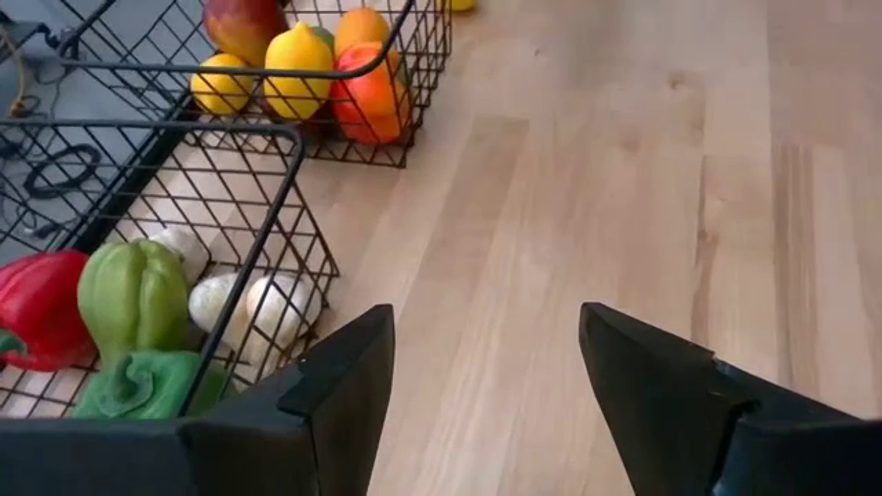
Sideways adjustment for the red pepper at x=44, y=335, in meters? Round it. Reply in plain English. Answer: To be in line with the red pepper at x=44, y=335, the fingertips should slide 0.28 m to the left.
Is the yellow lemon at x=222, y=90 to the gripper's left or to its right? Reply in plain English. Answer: To reach the yellow lemon at x=222, y=90, the hand has to go left.
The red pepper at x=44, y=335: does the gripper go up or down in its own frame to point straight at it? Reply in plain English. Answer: For pointing at the red pepper at x=44, y=335, the required vertical shift in the gripper's frame is down.
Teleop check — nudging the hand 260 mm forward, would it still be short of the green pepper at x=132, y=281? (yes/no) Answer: No
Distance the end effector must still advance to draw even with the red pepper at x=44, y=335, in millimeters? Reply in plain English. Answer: Measured along the approach axis, the fingertips are short of the red pepper at x=44, y=335 by 164 mm.
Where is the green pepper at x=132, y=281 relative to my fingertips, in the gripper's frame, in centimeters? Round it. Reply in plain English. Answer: Measured from the fingertips in the gripper frame, the green pepper at x=132, y=281 lies 21 cm to the left, 6 cm down and 16 cm forward.
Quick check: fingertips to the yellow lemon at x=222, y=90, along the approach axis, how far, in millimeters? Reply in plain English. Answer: The fingertips would draw even with the yellow lemon at x=222, y=90 after a forward move of 360 mm.
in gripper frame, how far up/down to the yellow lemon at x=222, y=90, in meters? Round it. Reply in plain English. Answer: The up/down move of the end effector in its own frame that lines it up with the yellow lemon at x=222, y=90 is 0.06 m up.
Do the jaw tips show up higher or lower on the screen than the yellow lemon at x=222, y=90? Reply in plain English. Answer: In the 2D image, the jaw tips appear lower than the yellow lemon at x=222, y=90.
